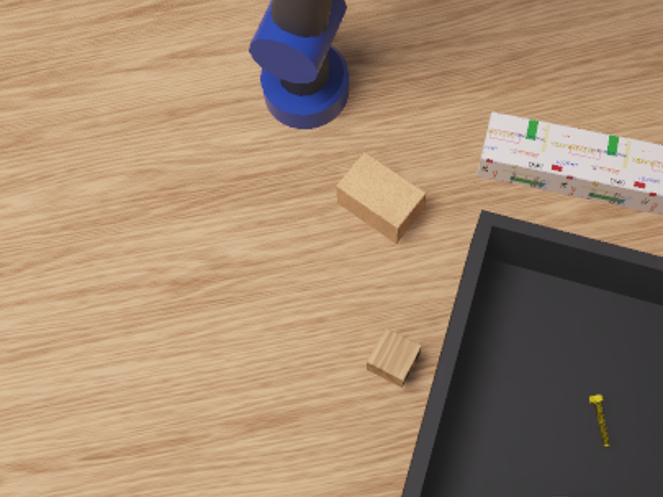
**Question:** Depth reading at point <513, 456>?
**Answer:** about 0.674 metres

**Question:** Could you estimate how far point <195, 422> is from the camera?
**Answer:** about 0.694 metres

**Question:** Need depth of point <306, 51> from the camera.
**Answer:** about 0.660 metres

**Question:** How much is the distance from the box at <380, 197> to the block at <393, 357>?
**Answer:** about 0.131 metres

**Question:** Estimate the camera's range to the block at <393, 357>.
**Answer:** about 0.674 metres

**Question:** What is the distance between the camera and point <506, 49>?
**Answer:** about 0.794 metres

**Question:** Estimate depth: the box at <380, 197>.
**Answer:** about 0.709 metres

